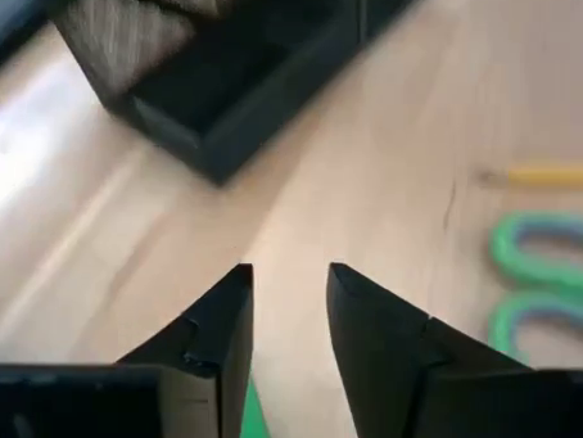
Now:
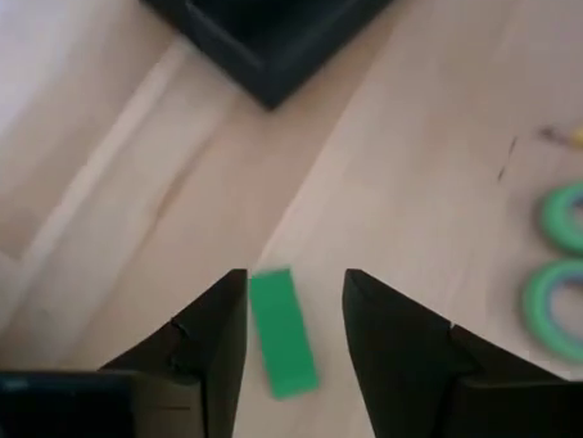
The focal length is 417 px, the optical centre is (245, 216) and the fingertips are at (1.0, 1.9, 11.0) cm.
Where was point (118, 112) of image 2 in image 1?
[83, 204]
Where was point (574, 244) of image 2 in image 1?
[531, 276]
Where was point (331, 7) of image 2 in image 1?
[260, 84]
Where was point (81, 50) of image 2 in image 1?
[56, 158]
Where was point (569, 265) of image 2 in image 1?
[529, 296]
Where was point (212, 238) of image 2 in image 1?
[163, 308]
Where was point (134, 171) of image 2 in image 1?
[93, 254]
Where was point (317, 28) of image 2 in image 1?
[247, 107]
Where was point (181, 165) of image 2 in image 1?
[137, 244]
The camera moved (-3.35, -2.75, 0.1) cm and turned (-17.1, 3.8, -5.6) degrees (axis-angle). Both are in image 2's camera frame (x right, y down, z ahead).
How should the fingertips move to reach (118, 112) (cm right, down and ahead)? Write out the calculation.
Same point in image 1: (83, 204)
Lens distortion: small
Corrected for the turn = (83, 204) rotated by (17.1, -3.8, 5.6) degrees = (47, 53)
Shift in x = 47 - 118 = -71 px
Pixels from centre = 47 - 245 = -198 px
Depth = (focal length * move right - pixels from centre * move ahead) / shift = (417 * (-3.35) - (-198) * 0.1) / (-71) = (-1396.95 - (-19.8)) / (-71) = -1377.15 / (-71) = 19.4 cm
Right of the camera = (x - centre x) * depth / focal length = (118 - 245) * 19.4 / 417 = -5.9 cm
Down from the camera = (y - centre y) * depth / focal length = (112 - 216) * 19.4 / 417 = -4.8 cm
From the fingertips = (right, down, depth) - fingertips = (-5.9, -4.8, 19.4) - (1.0, 1.9, 11.0) = (-6.9, -6.7, 8.4) cm
Is that point where the fingertips would close? no
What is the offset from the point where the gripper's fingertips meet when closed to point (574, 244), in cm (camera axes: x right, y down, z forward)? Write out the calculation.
Same point in image 1: (531, 276)
Lens distortion: small
Corrected for the turn = (531, 276) rotated by (17.1, -3.8, 5.6) degrees = (489, 176)
Shift in x = 489 - 574 = -85 px
Pixels from centre = 489 - 245 = 244 px
Depth = (focal length * move right - pixels from centre * move ahead) / shift = (417 * (-3.35) - 244 * 0.1) / (-85) = (-1396.95 - 24.4) / (-85) = -1421.35 / (-85) = 16.7 cm
Right of the camera ~ 13.4 cm
Down from the camera ~ 1.2 cm
From the fingertips = (right, down, depth) - fingertips = (13.4, 1.2, 16.7) - (1.0, 1.9, 11.0) = (12.4, -0.7, 5.7) cm
Is that point where the fingertips would close? no
